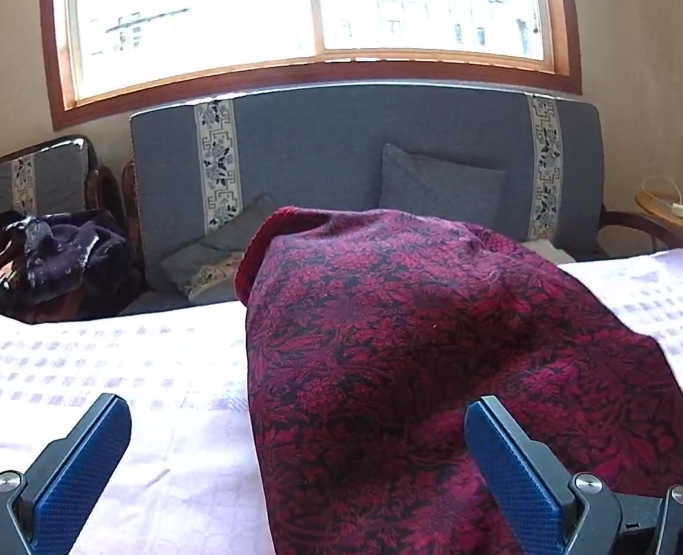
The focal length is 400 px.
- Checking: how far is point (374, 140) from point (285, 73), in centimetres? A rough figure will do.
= 39
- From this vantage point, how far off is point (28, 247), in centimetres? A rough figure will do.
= 74
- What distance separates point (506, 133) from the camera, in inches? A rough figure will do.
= 45
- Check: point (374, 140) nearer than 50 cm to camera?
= no
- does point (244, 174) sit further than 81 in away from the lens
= no
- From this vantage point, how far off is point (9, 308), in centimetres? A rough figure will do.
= 69
